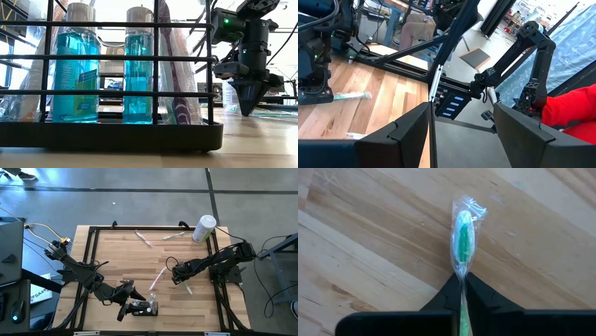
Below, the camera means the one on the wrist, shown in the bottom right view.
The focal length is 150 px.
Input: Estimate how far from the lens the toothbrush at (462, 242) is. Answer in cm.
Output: 9.4 cm
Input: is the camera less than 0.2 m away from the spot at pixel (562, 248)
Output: Yes
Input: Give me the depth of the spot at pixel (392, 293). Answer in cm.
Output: 11.1 cm
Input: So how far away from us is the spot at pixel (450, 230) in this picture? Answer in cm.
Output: 9.4 cm
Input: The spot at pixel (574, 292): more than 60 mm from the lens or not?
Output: Yes
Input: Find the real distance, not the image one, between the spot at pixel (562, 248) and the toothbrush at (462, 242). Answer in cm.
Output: 6.0 cm
